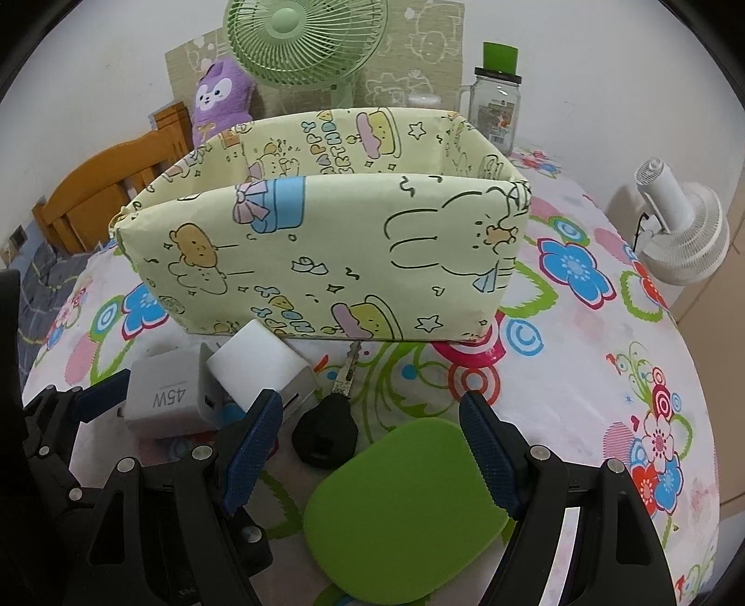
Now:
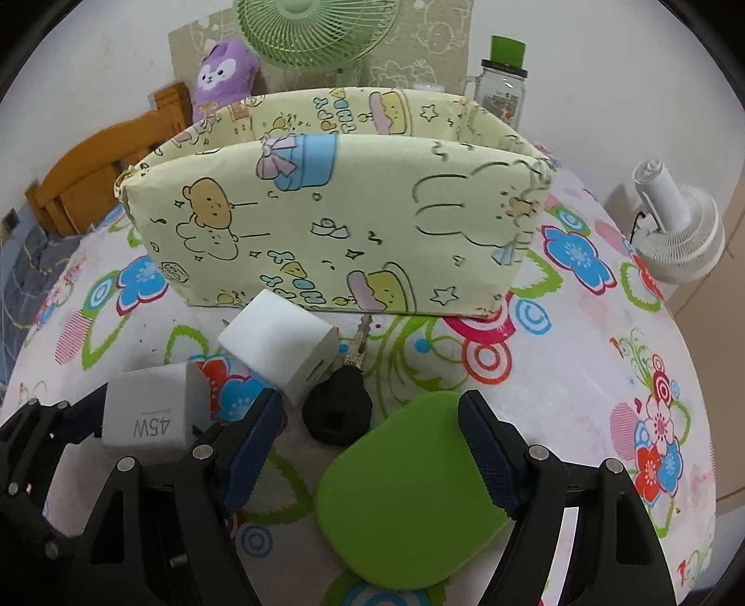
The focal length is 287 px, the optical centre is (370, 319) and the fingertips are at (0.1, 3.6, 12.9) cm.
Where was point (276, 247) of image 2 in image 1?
[261, 283]
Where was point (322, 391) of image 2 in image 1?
[311, 417]
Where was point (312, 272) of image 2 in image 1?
[298, 305]
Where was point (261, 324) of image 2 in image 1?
[245, 356]
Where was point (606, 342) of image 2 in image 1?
[602, 359]
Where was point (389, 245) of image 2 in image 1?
[367, 279]
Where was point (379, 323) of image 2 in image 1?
[367, 350]
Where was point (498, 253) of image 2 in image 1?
[480, 281]
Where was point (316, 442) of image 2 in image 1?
[305, 465]
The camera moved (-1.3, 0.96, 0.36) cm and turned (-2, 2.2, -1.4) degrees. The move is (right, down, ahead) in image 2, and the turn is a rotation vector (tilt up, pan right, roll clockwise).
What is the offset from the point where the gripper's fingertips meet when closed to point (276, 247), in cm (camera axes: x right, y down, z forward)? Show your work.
In image 1: (261, 283)
Lens distortion: small
Without the rotation = (261, 283) rotated by (2, -2.2, 1.4) degrees = (249, 269)
Parallax in x = 249 - 276 = -27 px
Pixels from centre = 249 - 370 = -121 px
Depth = (focal length × move right - pixels from centre × move ahead) / parallax = (287 × (-1.3) - (-121) × 0.36) / (-27) = (-373.1 - (-43.56)) / (-27) = -329.54 / (-27) = 12.2 cm
Right of the camera ≈ -4.2 cm
Down from the camera ≈ -3.3 cm
From the fingertips = (right, down, depth) - fingertips = (-4.2, -3.3, 12.2) - (0.1, 3.6, 12.9) = (-4.3, -6.9, -0.7) cm
Between the fingers? no
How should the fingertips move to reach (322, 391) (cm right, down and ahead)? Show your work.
In image 1: (311, 417)
Lens distortion: too large to triangulate
Depth by eye ≈ 13.0 cm
Right of the camera = (x - centre x) × depth / focal length = (322 - 370) × 13.0 / 287 = -2.2 cm
Down from the camera = (y - centre y) × depth / focal length = (391 - 319) × 13.0 / 287 = 3.3 cm
From the fingertips = (right, down, depth) - fingertips = (-2.2, 3.3, 13.0) - (0.1, 3.6, 12.9) = (-2.3, -0.3, 0.1) cm
Between the fingers? maybe
